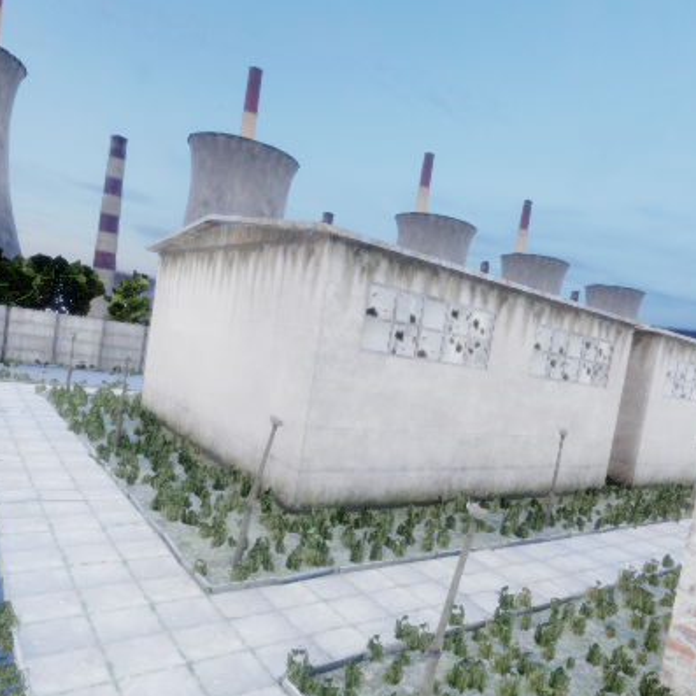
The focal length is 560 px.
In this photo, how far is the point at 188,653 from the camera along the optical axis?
8.72 m

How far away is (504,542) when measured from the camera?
15432 millimetres

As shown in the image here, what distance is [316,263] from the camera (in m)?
16.4

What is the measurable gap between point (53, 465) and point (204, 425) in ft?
18.0

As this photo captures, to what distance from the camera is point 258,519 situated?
14878mm

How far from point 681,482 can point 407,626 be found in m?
26.9

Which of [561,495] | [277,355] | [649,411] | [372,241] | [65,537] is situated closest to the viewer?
[65,537]

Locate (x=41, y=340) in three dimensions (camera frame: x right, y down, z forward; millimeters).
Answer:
(-21181, -246, 42216)

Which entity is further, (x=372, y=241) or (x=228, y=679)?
(x=372, y=241)

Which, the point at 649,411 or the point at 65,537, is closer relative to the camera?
the point at 65,537

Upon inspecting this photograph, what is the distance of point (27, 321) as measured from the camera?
41.7 meters

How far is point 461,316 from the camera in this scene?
1339 inches

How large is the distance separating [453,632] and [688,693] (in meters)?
4.11

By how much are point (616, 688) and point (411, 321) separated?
30.3 meters

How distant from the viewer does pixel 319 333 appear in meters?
15.9

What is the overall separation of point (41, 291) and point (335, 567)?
41.7m

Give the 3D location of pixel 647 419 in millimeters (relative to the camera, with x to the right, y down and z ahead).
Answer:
(15083, 3629, 26424)

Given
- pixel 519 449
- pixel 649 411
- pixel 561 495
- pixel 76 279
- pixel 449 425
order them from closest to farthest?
pixel 449 425
pixel 519 449
pixel 561 495
pixel 649 411
pixel 76 279

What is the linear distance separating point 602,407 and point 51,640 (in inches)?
873

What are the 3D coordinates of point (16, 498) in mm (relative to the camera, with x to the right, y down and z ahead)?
(-8068, 3794, 14595)

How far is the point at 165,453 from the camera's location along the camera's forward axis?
20.3 m

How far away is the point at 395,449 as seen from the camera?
17.7m

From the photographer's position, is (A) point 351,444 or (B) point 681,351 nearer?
(A) point 351,444
